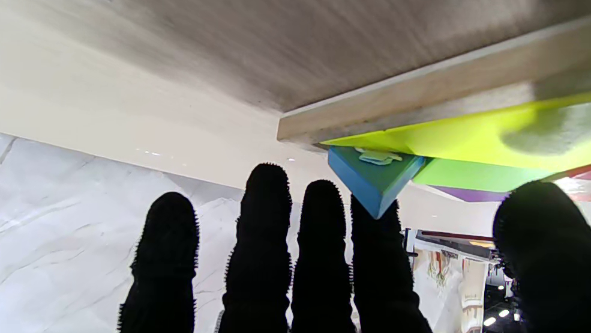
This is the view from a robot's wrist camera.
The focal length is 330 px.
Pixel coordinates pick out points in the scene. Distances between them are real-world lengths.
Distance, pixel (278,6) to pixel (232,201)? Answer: ~0.501 metres
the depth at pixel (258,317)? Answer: ~0.094 metres
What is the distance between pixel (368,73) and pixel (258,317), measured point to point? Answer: ~0.077 metres
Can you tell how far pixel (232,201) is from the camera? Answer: ~0.556 metres
